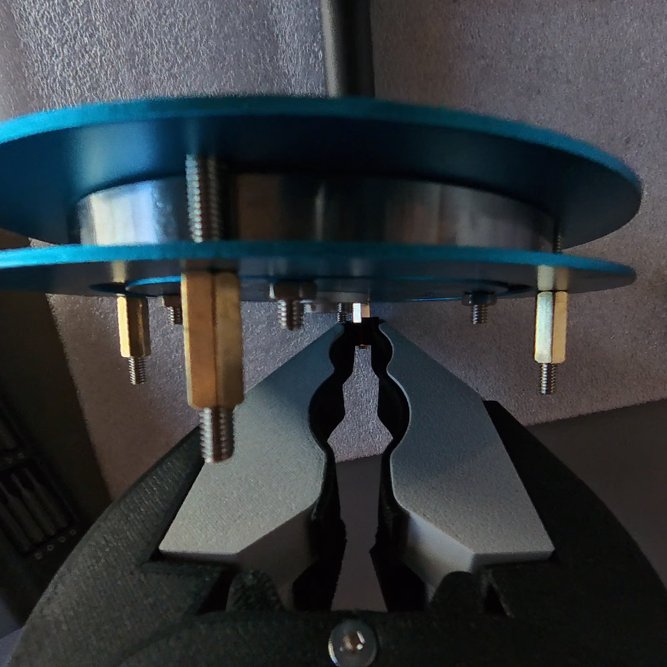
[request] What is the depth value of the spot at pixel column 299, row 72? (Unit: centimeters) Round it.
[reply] approximately 15 cm
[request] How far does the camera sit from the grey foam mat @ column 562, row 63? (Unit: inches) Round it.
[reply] approximately 6 in
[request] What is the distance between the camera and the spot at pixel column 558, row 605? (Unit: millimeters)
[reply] approximately 52 mm
